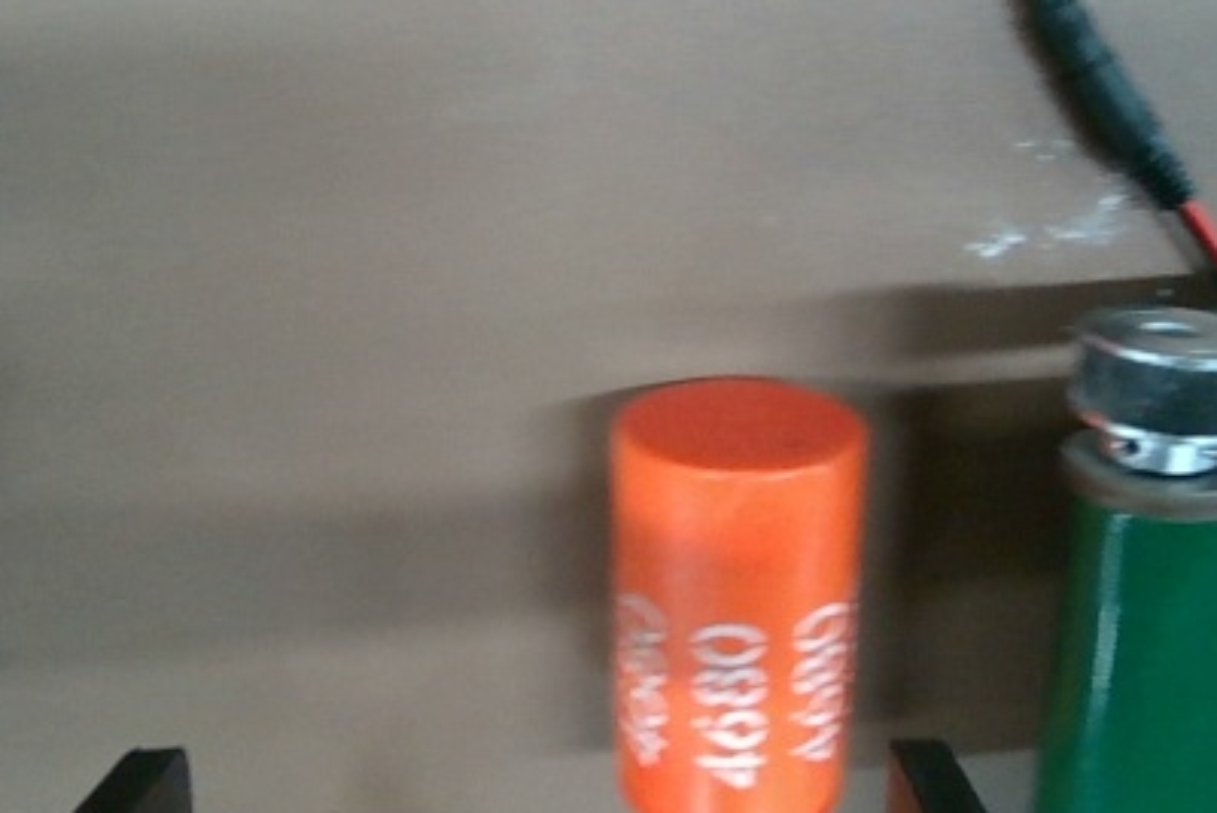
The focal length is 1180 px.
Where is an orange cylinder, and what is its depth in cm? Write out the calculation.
Location: (737, 470)
Edges: (616, 615), (853, 615)
Size in the image = 853 - 616 = 237 px
Physical size: about 4.4 cm
Distance from the camera = focal length * physical size / size in the image = 1180 * 4.4 / 237 = 21.9 cm
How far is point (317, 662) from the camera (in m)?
0.244
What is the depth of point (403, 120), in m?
0.213
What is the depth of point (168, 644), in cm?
23.8
